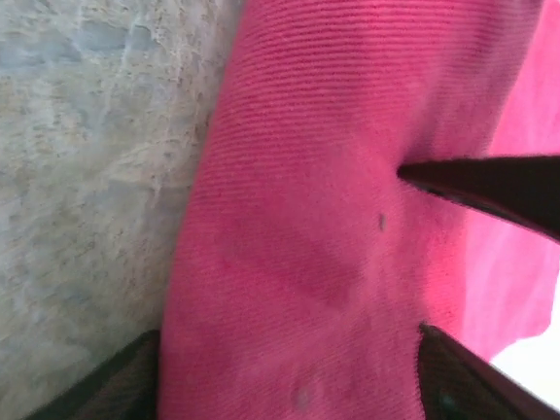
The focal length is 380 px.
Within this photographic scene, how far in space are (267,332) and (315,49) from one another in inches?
2.46

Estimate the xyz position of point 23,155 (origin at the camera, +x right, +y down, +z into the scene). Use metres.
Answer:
(-0.046, -0.010, 0.068)

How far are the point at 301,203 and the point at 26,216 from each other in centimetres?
5.5

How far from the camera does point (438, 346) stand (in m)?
0.080

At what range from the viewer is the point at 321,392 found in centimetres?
10.2

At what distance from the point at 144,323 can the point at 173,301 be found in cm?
1.8

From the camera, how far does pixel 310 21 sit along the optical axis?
0.077 metres

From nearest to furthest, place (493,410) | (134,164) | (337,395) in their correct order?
(493,410) < (134,164) < (337,395)

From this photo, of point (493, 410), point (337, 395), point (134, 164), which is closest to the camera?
point (493, 410)

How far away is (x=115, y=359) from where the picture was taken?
75mm

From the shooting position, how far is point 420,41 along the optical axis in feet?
0.281

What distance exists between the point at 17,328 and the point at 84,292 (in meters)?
0.013

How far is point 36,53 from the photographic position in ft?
0.216

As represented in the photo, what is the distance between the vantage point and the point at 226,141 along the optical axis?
8.1 cm

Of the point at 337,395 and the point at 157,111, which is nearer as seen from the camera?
the point at 157,111

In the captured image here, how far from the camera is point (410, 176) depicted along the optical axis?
0.322 ft

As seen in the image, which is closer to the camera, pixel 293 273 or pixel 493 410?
pixel 493 410

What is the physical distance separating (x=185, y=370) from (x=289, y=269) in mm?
32

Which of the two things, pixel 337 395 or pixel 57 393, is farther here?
pixel 337 395

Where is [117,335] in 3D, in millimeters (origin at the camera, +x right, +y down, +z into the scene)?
(-38, 29, 89)

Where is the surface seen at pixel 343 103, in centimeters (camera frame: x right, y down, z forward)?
(1.4, -2.3, 8.4)

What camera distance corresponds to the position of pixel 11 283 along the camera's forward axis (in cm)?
7.2

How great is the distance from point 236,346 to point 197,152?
1.79 inches
